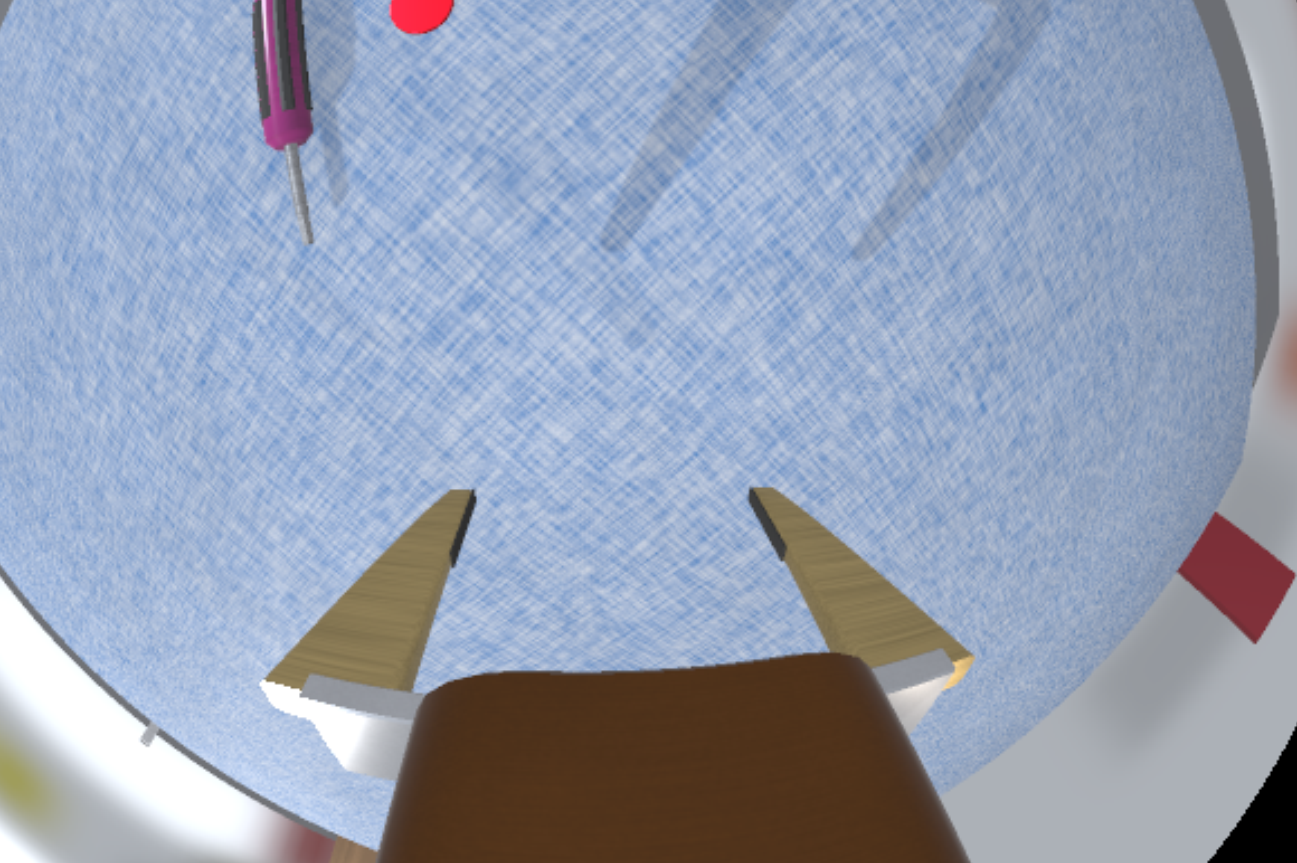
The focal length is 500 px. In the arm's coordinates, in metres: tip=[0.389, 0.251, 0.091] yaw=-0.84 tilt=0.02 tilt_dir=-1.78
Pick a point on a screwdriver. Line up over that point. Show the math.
Screwdriver: pixel (285, 86)
Spot straight below the gripper: (606, 433)
Gap right in the picture ~ -0.104 m
Gap up in the picture ~ 0.123 m
Picture right, in the arm's axes = (cos(yaw), sin(yaw)) = (cos(-0.84), sin(-0.84)) = (0.667, -0.745)
Picture up, in the arm's axes = (-sin(yaw), cos(yaw)) = (0.745, 0.667)
Move = gap right * picture right + gap up * picture up = -0.104 * (0.667, -0.745) + 0.123 * (0.745, 0.667) = (0.022, 0.160) m
New position = tip + move = (0.389, 0.251) + (0.022, 0.160) = (0.411, 0.411) m
Distance to move = sqrt(0.022**2 + 0.160**2) = 0.162 m
Lined up to begin with (within 0.02 m)? 0.162 >= 0.02, so no
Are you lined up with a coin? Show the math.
Coin: pixel (421, 5)
Spot straight below the gripper: (606, 433)
Gap right in the picture ~ -0.063 m
Gap up in the picture ~ 0.149 m
Picture right, in the arm's axes = (cos(yaw), sin(yaw)) = (cos(-0.84), sin(-0.84)) = (0.667, -0.745)
Picture up, in the arm's axes = (-sin(yaw), cos(yaw)) = (0.745, 0.667)
Move = gap right * picture right + gap up * picture up = -0.063 * (0.667, -0.745) + 0.149 * (0.745, 0.667) = (0.069, 0.146) m
New position = tip + move = (0.389, 0.251) + (0.069, 0.146) = (0.458, 0.397) m
Distance to move = sqrt(0.069**2 + 0.146**2) = 0.161 m
Lined up (within 0.02 m)? 0.161 >= 0.02, so no
